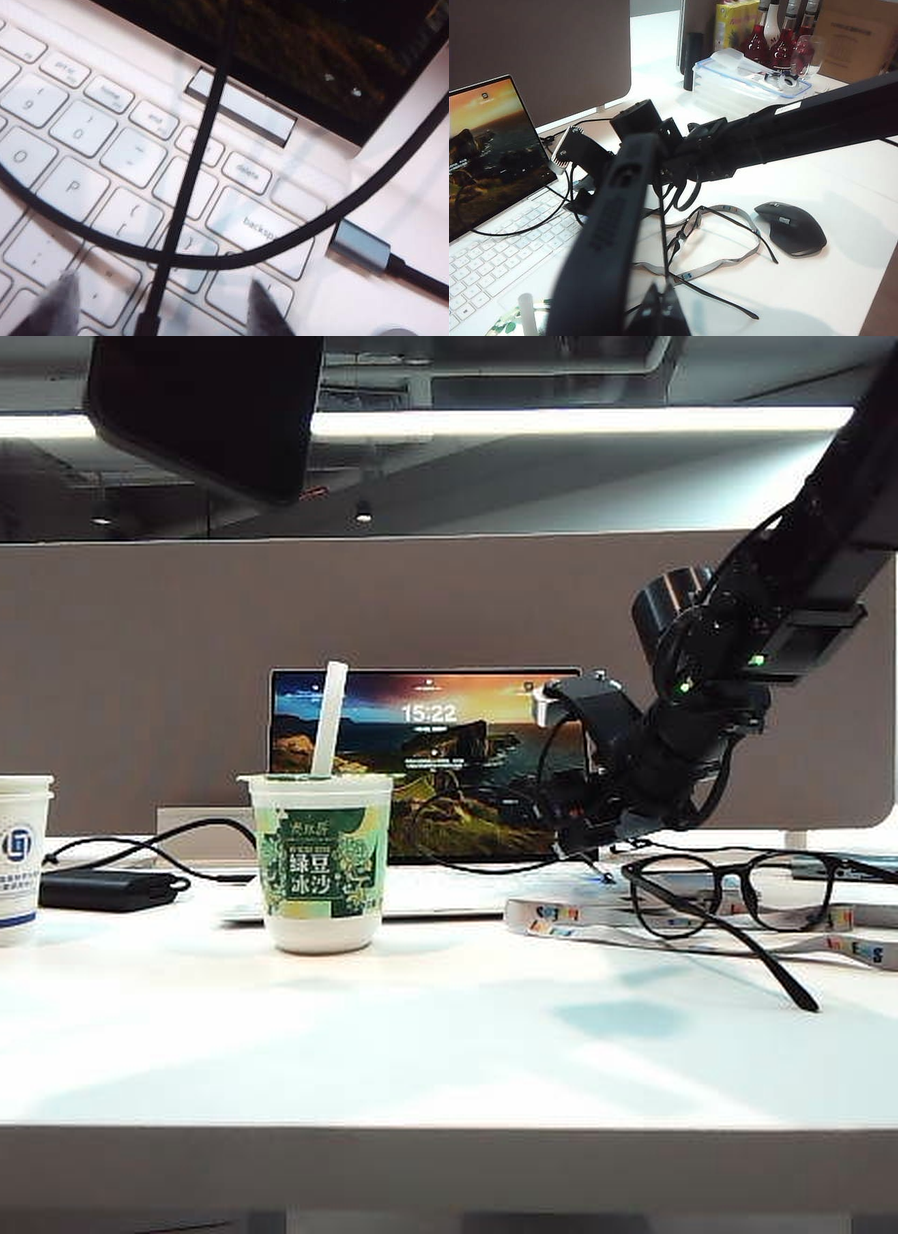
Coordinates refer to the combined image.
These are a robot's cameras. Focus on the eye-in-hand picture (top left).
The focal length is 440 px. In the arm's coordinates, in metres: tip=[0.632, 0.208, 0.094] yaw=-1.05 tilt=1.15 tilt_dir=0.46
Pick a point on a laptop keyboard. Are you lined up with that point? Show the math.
Laptop keyboard: pixel (4, 123)
Spot straight below the gripper: (154, 309)
Gap right in the image ~ -0.051 m
Gap up in the image ~ 0.051 m
Image right, in the arm's axes = (cos(yaw), sin(yaw)) = (cos(-1.05), sin(-1.05)) = (0.498, -0.867)
Image up, in the arm's axes = (-sin(yaw), cos(yaw)) = (0.867, 0.498)
Move = gap right * image right + gap up * image up = -0.051 * (0.498, -0.867) + 0.051 * (0.867, 0.498) = (0.019, 0.070) m
New position = tip + move = (0.632, 0.208) + (0.019, 0.070) = (0.651, 0.278) m
Length of the move = sqrt(0.019**2 + 0.070**2) = 0.073 m
Lined up (within 0.02 m)? 0.073 >= 0.02, so no
